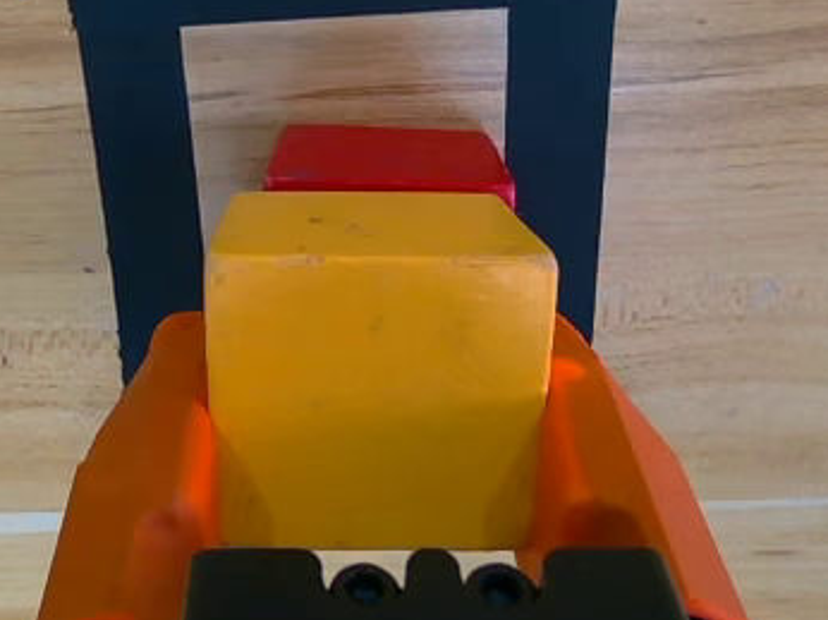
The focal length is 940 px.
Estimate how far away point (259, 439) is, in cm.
11.5
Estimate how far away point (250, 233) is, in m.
0.116
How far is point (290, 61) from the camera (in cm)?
18.1
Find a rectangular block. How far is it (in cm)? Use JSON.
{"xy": [381, 321], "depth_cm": 11.1}
